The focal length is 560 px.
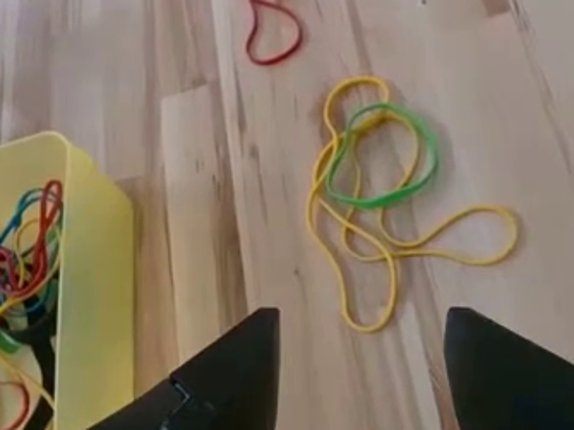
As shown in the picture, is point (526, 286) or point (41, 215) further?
point (41, 215)

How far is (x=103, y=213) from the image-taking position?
0.313 m

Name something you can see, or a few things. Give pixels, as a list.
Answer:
- red band [271,5]

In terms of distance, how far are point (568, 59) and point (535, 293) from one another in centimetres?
12.6

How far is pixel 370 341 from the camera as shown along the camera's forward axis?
0.875 ft

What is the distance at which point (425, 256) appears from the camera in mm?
271

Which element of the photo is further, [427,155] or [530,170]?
[427,155]

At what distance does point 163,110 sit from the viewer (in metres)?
0.369

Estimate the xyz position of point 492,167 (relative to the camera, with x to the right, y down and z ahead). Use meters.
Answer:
(0.104, -0.024, 0.275)

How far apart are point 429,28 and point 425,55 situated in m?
0.018

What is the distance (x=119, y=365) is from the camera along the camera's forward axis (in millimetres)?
298

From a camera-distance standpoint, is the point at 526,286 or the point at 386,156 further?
the point at 386,156

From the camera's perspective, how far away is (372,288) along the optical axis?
0.276 meters

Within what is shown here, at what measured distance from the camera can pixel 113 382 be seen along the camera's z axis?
28.9 cm

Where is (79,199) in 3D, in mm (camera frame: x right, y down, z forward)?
(-107, -8, 294)

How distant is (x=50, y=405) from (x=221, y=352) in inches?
10.58

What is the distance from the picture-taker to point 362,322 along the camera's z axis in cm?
27.2

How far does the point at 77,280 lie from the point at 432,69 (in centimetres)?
21.8
